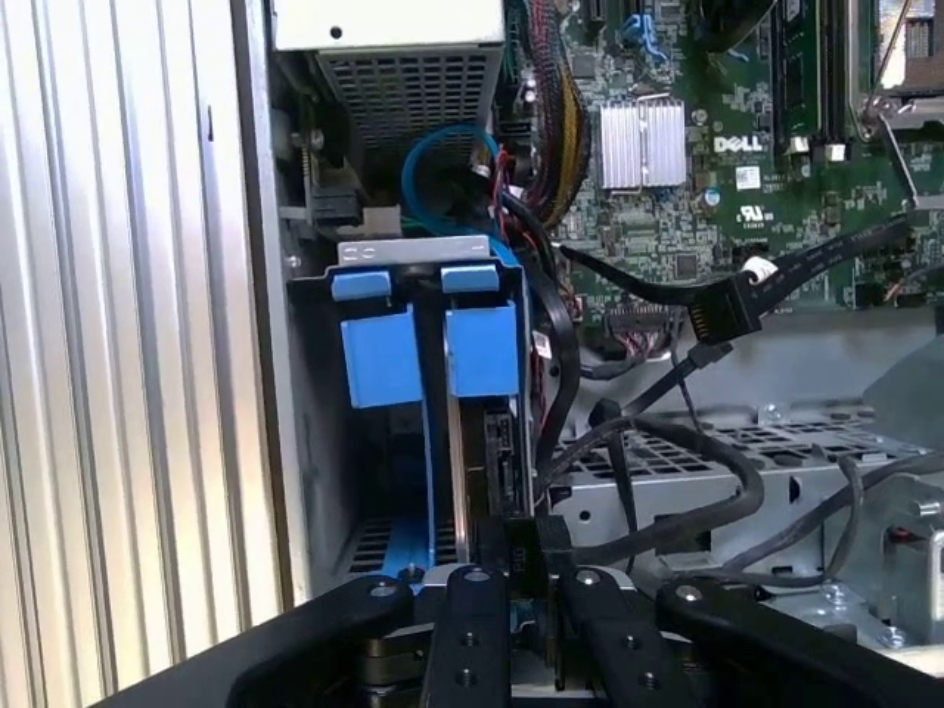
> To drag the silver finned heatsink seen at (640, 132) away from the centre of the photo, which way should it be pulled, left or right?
right
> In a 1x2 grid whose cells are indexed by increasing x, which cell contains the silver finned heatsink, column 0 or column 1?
column 1
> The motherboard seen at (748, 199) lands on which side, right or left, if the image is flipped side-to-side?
left
